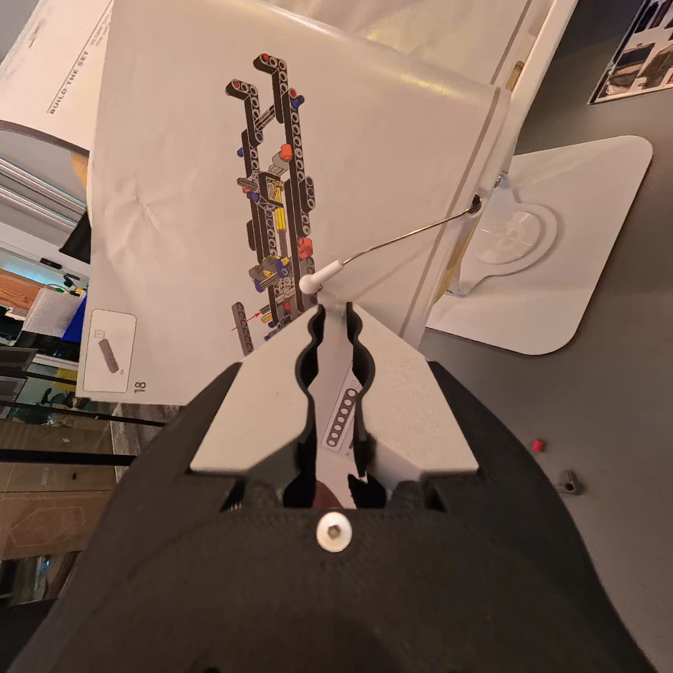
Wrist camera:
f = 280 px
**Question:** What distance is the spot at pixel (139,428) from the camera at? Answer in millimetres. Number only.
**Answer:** 2785

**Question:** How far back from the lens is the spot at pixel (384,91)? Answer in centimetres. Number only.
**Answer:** 13.5

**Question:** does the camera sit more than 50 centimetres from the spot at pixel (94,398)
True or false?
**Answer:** false

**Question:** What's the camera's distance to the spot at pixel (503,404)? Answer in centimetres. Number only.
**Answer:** 25.5

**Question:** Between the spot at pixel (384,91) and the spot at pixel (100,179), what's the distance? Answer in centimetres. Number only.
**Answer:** 15.6

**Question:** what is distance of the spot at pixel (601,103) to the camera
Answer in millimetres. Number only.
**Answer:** 293

